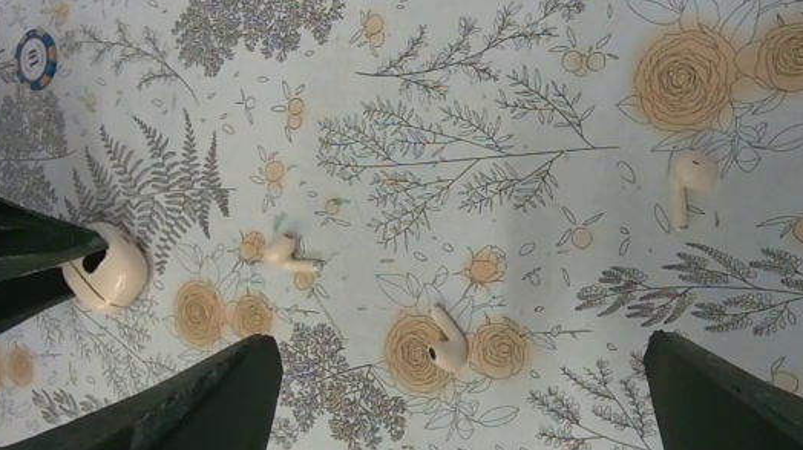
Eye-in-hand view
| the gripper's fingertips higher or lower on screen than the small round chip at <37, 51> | lower |
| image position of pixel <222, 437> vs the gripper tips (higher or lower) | lower |
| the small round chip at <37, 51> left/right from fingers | 29 centimeters left |
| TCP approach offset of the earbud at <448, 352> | 9 centimeters |
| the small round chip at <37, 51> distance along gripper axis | 31 centimeters |
